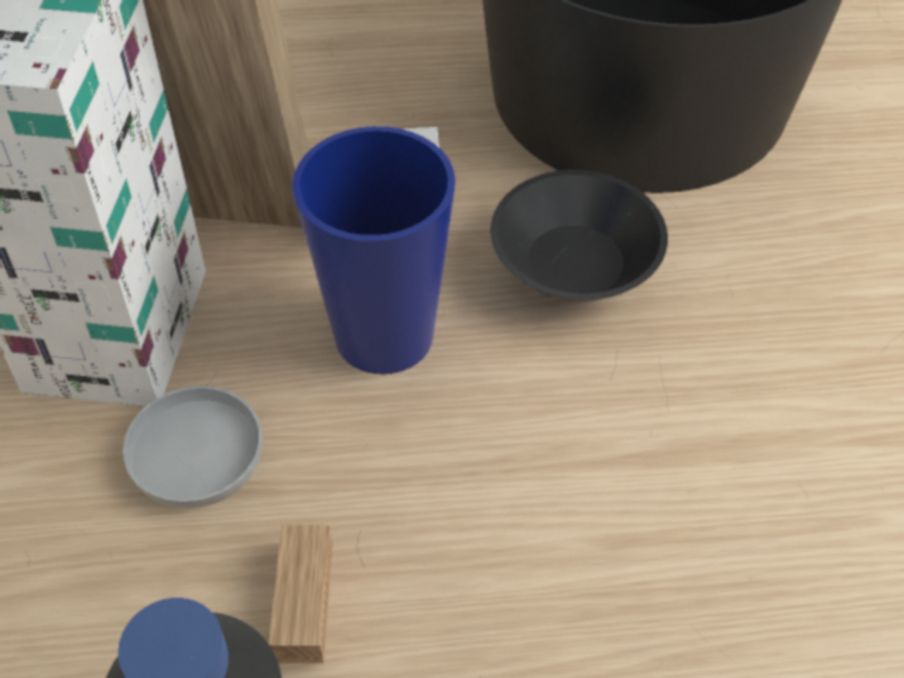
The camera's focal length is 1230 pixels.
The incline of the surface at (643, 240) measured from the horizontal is 53°.
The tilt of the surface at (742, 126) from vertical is 7°.
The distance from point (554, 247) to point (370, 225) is 0.101 metres.
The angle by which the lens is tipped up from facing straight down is 38°.
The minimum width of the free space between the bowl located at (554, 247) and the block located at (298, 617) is 0.147 metres.
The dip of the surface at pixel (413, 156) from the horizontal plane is 84°.
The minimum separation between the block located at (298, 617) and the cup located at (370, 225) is 0.088 metres.
